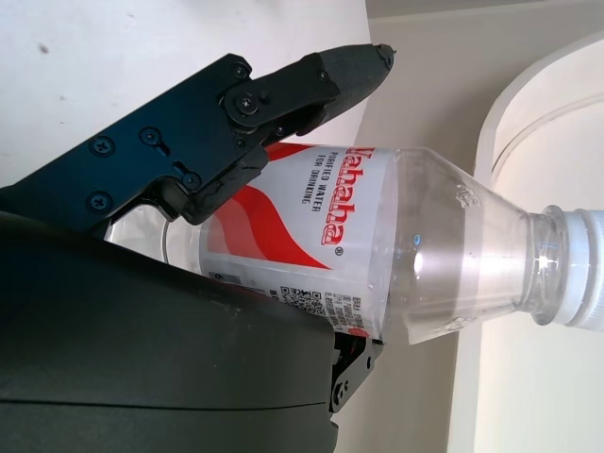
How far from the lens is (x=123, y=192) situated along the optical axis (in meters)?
0.069

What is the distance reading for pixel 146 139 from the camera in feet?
0.237

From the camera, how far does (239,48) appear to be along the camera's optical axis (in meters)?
0.380

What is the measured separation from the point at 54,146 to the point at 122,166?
197mm

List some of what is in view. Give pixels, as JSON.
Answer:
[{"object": "bottle", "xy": [397, 250]}]

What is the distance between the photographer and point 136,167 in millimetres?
70

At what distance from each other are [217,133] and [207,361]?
0.150 feet

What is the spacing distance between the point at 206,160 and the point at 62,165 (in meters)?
0.025

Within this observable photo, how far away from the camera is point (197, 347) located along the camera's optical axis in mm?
62

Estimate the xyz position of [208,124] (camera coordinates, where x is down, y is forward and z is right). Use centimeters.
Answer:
(-2.2, 7.8, -2.1)

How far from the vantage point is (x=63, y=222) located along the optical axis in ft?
0.209

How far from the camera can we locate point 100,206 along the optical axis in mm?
67

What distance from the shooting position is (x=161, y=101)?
7.5 cm

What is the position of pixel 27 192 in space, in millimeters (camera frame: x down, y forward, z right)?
(-6, 62, -48)
